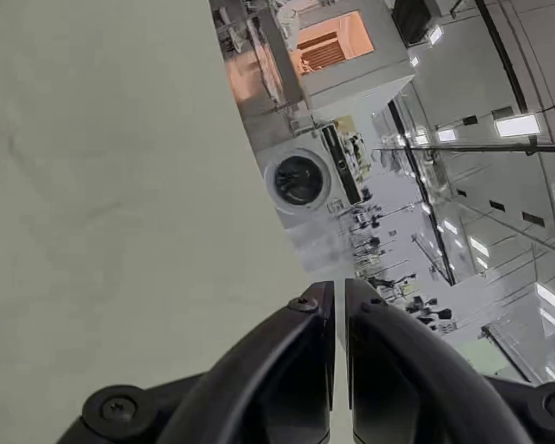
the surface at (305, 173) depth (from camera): 218 centimeters.
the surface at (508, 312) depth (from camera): 589 centimeters.
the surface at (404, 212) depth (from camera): 786 centimeters.
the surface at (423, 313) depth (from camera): 466 centimeters.
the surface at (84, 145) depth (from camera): 31 centimeters.
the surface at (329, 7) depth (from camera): 580 centimeters.
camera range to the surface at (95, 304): 27 centimeters.
